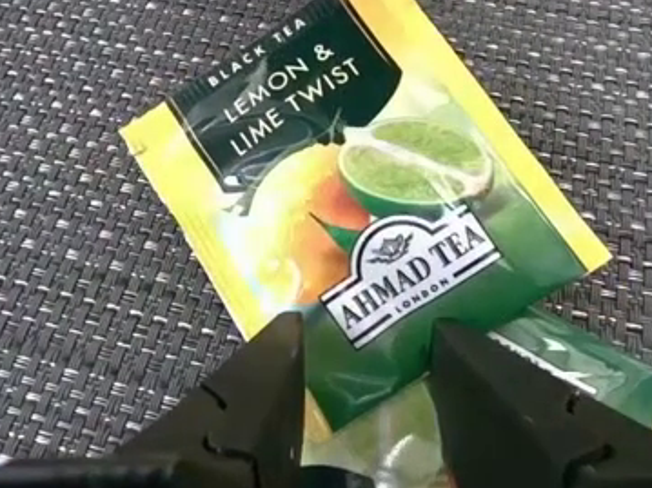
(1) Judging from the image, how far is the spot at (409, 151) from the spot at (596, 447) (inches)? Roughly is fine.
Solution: I'd say 2 inches.
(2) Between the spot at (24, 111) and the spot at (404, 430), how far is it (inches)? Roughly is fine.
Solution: Looks like 4 inches.
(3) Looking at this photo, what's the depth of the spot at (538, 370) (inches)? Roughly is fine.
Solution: Depth: 3 inches.
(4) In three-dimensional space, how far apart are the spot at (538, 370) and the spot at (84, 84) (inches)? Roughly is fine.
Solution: Around 4 inches, point to point.
